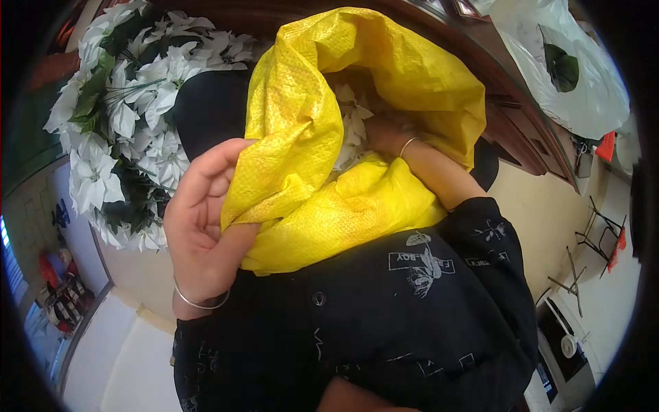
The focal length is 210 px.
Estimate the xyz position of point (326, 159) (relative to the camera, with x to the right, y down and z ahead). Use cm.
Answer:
(0.0, -3.8, 15.8)

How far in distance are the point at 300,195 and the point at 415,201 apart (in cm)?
17.8

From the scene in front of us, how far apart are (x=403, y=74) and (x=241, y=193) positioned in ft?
0.674

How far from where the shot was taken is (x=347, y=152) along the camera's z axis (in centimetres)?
53.5

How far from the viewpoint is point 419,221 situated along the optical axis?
310mm

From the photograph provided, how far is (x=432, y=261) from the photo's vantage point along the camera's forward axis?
17.4 centimetres

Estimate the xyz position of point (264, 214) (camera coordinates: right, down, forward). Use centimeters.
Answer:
(-4.5, 0.3, 14.8)

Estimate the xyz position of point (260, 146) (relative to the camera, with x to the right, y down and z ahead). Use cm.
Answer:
(-4.0, -3.8, 11.9)

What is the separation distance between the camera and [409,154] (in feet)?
1.223

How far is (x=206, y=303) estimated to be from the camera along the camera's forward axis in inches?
7.04

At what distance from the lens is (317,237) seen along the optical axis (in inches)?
7.04

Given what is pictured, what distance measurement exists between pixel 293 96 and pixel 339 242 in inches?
5.12

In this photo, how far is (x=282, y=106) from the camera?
12.6 centimetres

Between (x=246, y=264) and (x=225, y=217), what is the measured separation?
0.152 feet

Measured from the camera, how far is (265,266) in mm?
163

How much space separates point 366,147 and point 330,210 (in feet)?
1.236

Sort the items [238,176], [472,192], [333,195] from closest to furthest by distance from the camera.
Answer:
1. [238,176]
2. [333,195]
3. [472,192]

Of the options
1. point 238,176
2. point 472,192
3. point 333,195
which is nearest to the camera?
point 238,176

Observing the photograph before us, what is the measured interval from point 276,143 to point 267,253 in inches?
3.32

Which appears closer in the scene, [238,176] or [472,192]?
[238,176]

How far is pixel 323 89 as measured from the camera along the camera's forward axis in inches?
4.76
